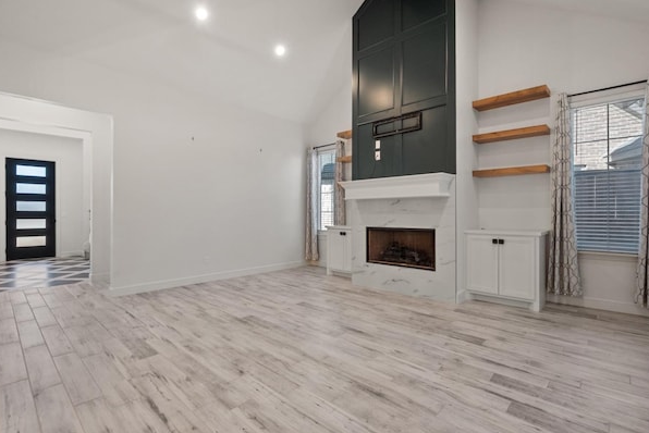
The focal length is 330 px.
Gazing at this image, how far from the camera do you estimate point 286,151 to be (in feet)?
21.6

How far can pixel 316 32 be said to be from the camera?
5.09 m

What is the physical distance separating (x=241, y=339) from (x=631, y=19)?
17.0 feet

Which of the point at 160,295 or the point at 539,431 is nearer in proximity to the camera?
the point at 539,431

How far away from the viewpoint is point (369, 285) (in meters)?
4.95

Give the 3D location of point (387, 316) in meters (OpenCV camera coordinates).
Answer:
(0.68, 1.08, 3.62)

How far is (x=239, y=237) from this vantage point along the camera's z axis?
579 centimetres

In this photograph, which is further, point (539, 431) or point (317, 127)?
point (317, 127)

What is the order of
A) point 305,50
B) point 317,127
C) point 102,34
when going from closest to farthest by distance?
point 102,34 → point 305,50 → point 317,127

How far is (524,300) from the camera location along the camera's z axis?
3.88m

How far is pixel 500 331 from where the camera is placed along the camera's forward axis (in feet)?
10.4

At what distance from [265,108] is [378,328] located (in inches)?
176

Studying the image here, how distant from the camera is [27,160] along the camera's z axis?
7.79 m

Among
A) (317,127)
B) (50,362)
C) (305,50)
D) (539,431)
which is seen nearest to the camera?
(539,431)

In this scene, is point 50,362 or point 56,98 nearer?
point 50,362

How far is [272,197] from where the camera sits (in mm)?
6335

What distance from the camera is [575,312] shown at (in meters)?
3.76

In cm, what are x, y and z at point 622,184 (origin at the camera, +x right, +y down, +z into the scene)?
(331, -36, 378)

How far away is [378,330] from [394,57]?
365 centimetres

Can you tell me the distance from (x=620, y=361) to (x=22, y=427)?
3935 millimetres

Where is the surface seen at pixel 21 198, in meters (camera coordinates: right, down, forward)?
(-7.30, -0.43, 7.76)

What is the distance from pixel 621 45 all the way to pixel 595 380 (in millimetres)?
3621

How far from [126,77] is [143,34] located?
752 mm
